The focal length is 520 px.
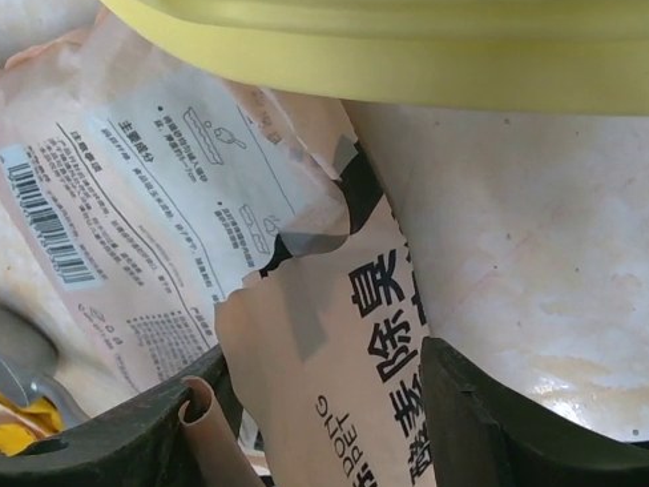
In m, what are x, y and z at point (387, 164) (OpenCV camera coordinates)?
(0.024, -0.030, 0.198)

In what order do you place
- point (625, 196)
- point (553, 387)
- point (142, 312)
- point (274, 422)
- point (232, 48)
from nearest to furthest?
1. point (232, 48)
2. point (274, 422)
3. point (625, 196)
4. point (553, 387)
5. point (142, 312)

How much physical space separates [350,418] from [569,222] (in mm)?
99

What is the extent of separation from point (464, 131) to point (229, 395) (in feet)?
0.380

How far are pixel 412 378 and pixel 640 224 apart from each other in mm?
94

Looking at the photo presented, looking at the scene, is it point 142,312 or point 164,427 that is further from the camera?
point 142,312

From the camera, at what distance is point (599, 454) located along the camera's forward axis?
0.215 feet

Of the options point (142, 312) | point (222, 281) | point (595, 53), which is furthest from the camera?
point (142, 312)

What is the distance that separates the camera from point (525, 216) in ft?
0.594

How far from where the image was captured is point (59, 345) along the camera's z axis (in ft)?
1.419

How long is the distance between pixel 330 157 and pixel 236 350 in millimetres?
76

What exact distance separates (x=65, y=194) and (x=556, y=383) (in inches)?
8.89

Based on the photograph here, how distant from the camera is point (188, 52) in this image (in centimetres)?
11.2

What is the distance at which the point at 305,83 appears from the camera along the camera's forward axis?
0.103 metres

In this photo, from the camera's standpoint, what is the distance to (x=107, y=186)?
0.222 meters

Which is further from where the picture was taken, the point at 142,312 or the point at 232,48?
the point at 142,312

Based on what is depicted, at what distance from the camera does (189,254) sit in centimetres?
24.0

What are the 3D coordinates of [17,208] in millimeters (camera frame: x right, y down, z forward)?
(-150, -17, 261)

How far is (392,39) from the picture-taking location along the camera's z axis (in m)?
0.087

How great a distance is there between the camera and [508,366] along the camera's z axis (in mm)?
217

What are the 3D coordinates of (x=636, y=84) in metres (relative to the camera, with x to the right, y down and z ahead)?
(0.046, -0.023, 0.075)

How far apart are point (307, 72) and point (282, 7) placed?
14 mm

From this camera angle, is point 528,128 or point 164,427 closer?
point 164,427
